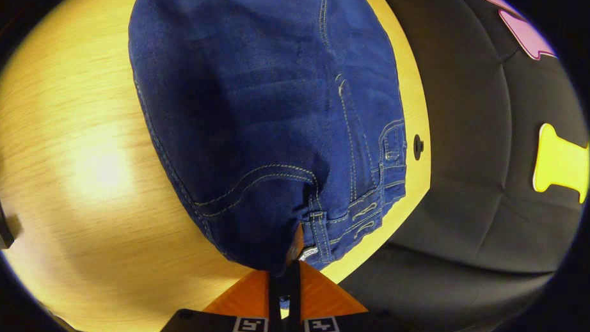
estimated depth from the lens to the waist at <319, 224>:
15.6 cm
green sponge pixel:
Not in the image
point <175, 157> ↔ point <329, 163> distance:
10.9 cm
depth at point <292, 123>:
13.6 cm
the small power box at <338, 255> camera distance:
Not in the image
